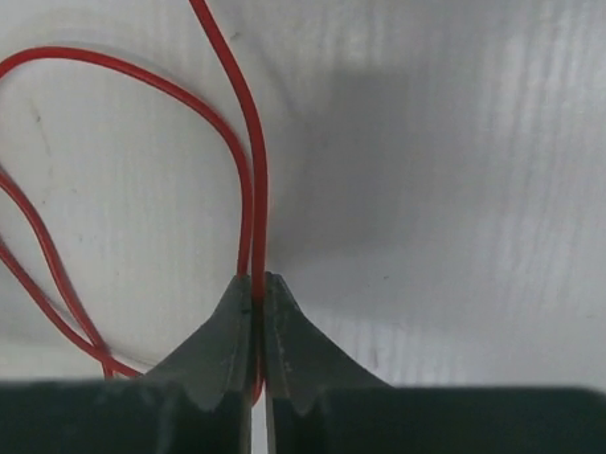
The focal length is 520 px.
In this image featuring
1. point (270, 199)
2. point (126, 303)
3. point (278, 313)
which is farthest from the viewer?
point (126, 303)

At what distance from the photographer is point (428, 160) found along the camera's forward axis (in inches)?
5.89

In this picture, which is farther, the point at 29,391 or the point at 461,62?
the point at 461,62

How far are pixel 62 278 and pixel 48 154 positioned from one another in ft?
0.150

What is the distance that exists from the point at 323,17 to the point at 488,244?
80 mm

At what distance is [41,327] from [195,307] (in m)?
0.067

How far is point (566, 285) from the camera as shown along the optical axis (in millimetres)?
156

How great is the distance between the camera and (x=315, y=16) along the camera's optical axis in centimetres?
14.0

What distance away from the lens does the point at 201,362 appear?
3.30 inches

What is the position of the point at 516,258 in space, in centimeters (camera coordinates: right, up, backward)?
(6.2, -0.9, -15.6)

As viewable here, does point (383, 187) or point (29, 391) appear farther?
point (383, 187)

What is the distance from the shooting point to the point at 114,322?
18.8 cm

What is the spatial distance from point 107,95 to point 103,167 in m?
0.024

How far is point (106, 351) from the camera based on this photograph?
0.191m

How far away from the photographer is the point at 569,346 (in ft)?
0.535

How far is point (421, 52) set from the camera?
13.9 centimetres

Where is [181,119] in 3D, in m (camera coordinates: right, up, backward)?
(-0.037, 0.033, -0.156)

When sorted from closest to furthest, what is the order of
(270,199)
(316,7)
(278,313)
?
(278,313)
(316,7)
(270,199)

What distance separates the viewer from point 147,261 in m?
0.176

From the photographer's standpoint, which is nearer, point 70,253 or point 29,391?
point 29,391

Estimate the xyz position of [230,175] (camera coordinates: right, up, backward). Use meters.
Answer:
(-0.023, 0.016, -0.159)

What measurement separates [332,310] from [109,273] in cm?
8.0
